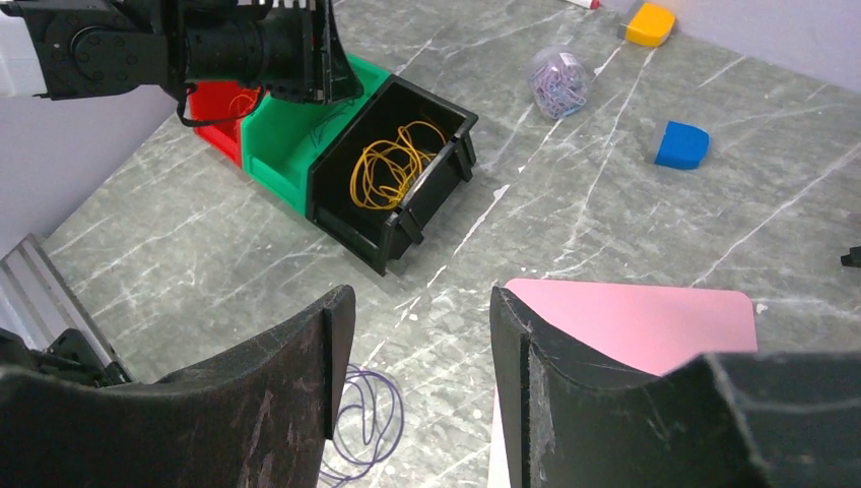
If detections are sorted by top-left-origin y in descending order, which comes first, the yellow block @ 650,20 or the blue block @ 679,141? The blue block
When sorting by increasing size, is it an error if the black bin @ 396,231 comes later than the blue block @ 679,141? No
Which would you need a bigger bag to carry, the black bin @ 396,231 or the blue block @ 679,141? The black bin
